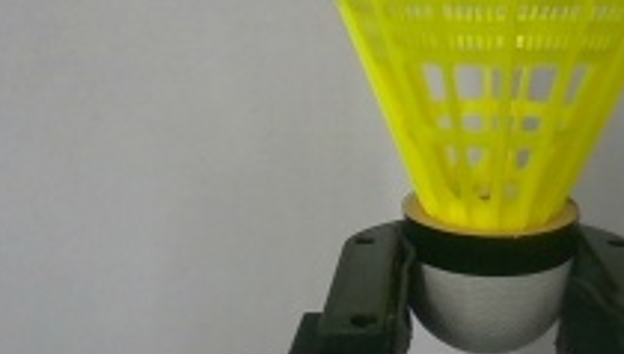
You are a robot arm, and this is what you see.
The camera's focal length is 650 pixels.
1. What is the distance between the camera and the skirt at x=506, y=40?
3 inches
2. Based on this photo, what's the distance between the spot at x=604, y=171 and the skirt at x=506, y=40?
5 inches
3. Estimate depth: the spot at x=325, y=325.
3 inches
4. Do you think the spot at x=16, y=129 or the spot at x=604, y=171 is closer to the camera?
The spot at x=604, y=171
